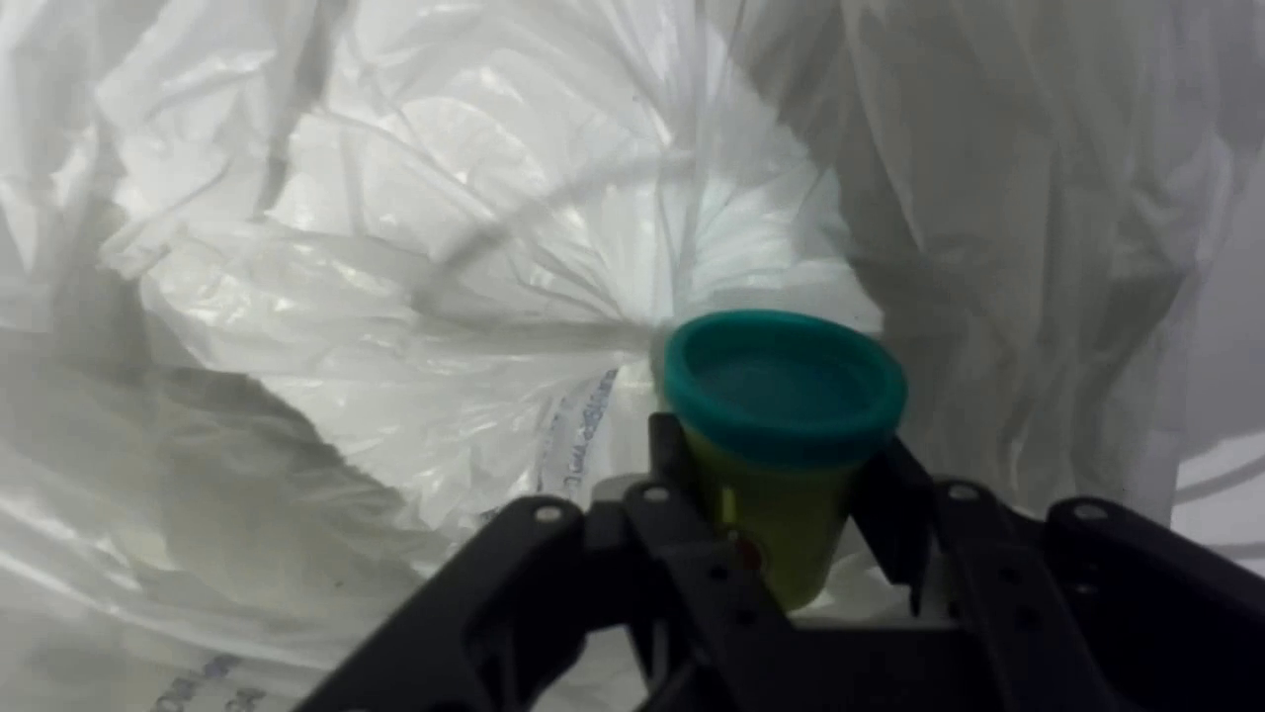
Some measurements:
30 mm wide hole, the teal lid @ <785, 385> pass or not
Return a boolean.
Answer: False
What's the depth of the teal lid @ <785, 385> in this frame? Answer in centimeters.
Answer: 15.6 cm
